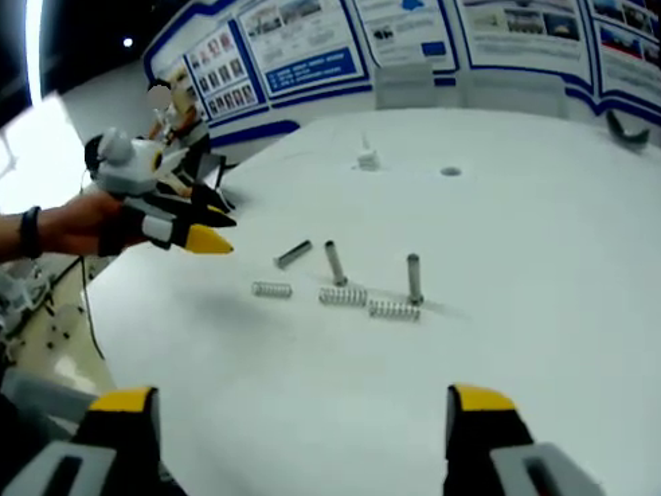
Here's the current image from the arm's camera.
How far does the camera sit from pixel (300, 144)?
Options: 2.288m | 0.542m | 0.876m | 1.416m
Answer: 0.876m
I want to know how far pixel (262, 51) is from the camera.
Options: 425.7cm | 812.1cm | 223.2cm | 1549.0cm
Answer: 223.2cm
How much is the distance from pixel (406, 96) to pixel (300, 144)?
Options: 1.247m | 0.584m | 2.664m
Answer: 1.247m
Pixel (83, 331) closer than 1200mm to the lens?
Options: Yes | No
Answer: No
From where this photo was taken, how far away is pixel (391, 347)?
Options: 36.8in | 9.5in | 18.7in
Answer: 9.5in
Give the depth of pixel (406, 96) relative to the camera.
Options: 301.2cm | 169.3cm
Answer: 169.3cm
